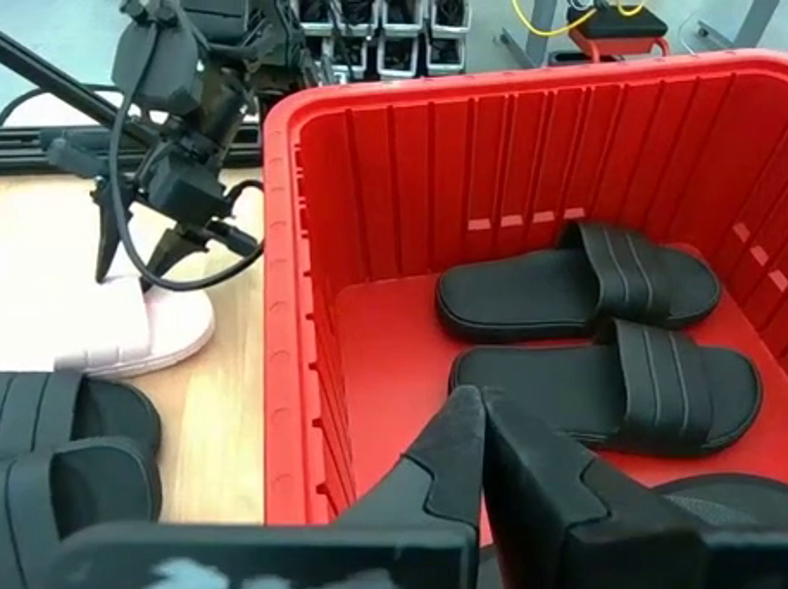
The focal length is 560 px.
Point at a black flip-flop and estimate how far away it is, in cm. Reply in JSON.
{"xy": [649, 395], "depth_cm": 42.2}
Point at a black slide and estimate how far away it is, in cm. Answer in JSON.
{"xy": [537, 295], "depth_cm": 51.9}
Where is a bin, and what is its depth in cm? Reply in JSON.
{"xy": [721, 152], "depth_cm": 51.6}
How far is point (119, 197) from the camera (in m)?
0.44
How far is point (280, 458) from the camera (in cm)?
23.5
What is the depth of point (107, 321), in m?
0.52
